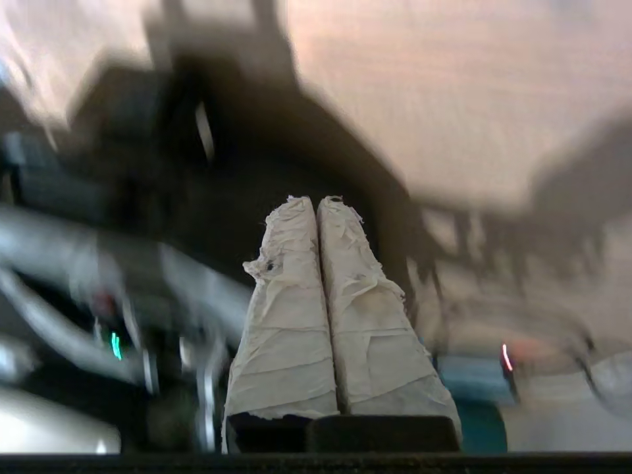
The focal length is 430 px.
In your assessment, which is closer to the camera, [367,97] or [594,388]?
[367,97]

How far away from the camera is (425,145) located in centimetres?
46.1

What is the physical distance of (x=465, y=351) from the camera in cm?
85.9

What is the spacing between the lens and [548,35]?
0.340m

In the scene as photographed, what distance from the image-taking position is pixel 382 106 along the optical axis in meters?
0.438

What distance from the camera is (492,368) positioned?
86.9 cm

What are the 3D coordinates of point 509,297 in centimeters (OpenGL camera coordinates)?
(28.1, -8.8, -64.9)

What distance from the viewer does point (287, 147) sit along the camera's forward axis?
1.705ft

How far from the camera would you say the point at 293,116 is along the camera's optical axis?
48.2cm

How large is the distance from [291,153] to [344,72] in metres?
0.134

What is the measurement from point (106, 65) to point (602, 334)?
0.769 m

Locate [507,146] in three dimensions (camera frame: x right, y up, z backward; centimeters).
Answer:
(18.5, 8.8, -43.1)

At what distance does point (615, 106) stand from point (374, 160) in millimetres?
222

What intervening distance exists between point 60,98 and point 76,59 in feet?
0.313

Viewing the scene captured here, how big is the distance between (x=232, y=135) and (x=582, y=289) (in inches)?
19.19

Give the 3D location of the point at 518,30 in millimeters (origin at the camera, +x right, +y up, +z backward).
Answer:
(156, 160, -343)

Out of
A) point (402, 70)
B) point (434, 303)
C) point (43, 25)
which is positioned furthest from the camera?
point (434, 303)

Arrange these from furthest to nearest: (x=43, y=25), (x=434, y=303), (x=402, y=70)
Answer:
(x=434, y=303) → (x=43, y=25) → (x=402, y=70)

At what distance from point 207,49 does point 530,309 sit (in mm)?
570

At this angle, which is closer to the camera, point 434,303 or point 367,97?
point 367,97

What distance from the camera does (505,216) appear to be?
0.511 meters

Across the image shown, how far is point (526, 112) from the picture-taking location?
15.63 inches

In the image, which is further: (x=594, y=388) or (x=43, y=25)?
(x=594, y=388)
